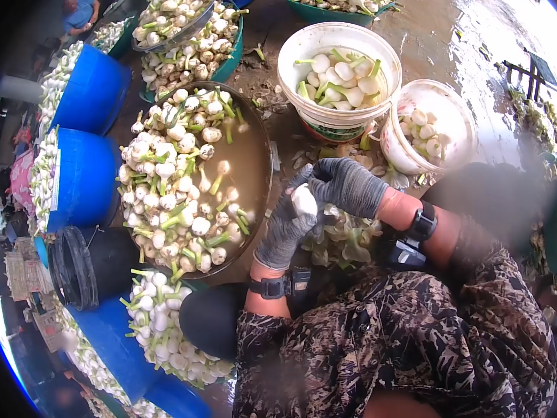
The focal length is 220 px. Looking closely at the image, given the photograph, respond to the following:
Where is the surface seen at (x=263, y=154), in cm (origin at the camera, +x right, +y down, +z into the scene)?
(-4.1, -14.4, 56.0)

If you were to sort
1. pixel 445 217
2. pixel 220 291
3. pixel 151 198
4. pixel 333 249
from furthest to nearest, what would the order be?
pixel 333 249 > pixel 151 198 > pixel 220 291 > pixel 445 217

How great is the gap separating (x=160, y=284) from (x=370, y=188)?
692 mm

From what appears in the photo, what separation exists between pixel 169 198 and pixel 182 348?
49.8 centimetres

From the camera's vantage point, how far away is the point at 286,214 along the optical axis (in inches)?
12.53

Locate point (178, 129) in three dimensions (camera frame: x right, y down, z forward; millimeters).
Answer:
(-279, -217, 513)

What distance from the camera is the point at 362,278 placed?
349 mm

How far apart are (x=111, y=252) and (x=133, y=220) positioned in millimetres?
307

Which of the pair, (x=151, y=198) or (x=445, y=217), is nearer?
(x=445, y=217)

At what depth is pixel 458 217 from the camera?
22.4 cm

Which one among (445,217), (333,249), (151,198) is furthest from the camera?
(333,249)

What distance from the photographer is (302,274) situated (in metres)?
0.341

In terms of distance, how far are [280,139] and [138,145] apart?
0.473 metres

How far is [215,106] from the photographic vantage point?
1.758 feet

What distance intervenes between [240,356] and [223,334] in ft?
0.205

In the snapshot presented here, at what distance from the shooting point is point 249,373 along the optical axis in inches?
10.34

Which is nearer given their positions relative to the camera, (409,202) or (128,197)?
(409,202)

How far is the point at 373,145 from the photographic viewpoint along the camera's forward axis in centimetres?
66.3

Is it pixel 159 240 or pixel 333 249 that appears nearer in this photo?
pixel 159 240

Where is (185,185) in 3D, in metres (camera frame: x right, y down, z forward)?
(-0.271, -0.068, 0.577)

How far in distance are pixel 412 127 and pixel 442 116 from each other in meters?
0.125

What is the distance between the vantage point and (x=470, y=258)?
0.671ft

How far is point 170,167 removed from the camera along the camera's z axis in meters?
0.504
